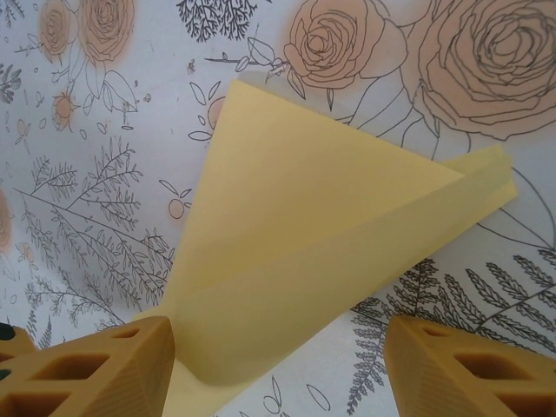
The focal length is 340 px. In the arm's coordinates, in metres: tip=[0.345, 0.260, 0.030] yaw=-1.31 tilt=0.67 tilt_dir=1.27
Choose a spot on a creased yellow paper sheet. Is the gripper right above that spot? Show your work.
Creased yellow paper sheet: pixel (314, 212)
Where the gripper would land: (285, 329)
Offset right in the image ≈ 0.004 m
Offset up in the image ≈ 0.032 m
Image right, in the arm's axes = (cos(yaw), sin(yaw)) = (cos(-1.31), sin(-1.31)) = (0.258, -0.966)
Image up, in the arm's axes = (-sin(yaw), cos(yaw)) = (0.966, 0.258)
Move = offset right * image right + offset up * image up = 0.004 * (0.258, -0.966) + 0.032 * (0.966, 0.258) = (0.032, 0.004) m
Target = tip + move = (0.345, 0.260) + (0.032, 0.004) = (0.377, 0.264) m
Length of the move = sqrt(0.032^2 + 0.004^2) = 0.032 m
Lined up (within 0.02 m)? 0.032 >= 0.02, so no
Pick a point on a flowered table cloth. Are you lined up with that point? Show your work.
Flowered table cloth: pixel (115, 84)
Where the gripper would land: (285, 329)
Offset right in the image ≈ -0.091 m
Offset up in the image ≈ 0.080 m
Image right, in the arm's axes = (cos(yaw), sin(yaw)) = (cos(-1.31), sin(-1.31)) = (0.258, -0.966)
Image up, in the arm's axes = (-sin(yaw), cos(yaw)) = (0.966, 0.258)
Move = offset right * image right + offset up * image up = -0.091 * (0.258, -0.966) + 0.080 * (0.966, 0.258) = (0.054, 0.109) m
Target = tip + move = (0.345, 0.260) + (0.054, 0.109) = (0.399, 0.369) m
Length of the move = sqrt(0.054^2 + 0.109^2) = 0.122 m
Lined up (within 0.02 m)? 0.122 >= 0.02, so no
